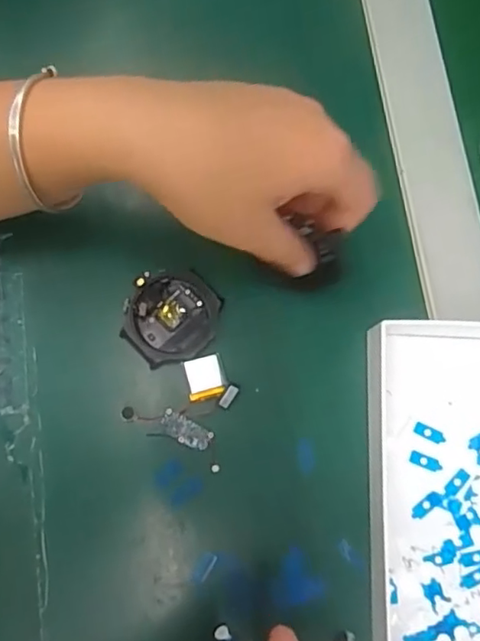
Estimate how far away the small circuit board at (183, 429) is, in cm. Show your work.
Edge pixels: (162, 416), (209, 445)
Actual size ≈ 3.0 cm
Apparent size = √((209 - 162)² + (445 - 416)²) = 55 px
Focal length ≈ 560 px
Distance = focal length × actual size / apparent size = 560 × 3.0 / 55 = 30.5 cm
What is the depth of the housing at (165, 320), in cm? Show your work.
Edge pixels: (123, 312), (221, 312)
Actual size ≈ 5.4 cm
Apparent size = 221 - 123 = 98 px
Distance = focal length × actual size / apparent size = 560 × 5.4 / 98 = 30.9 cm
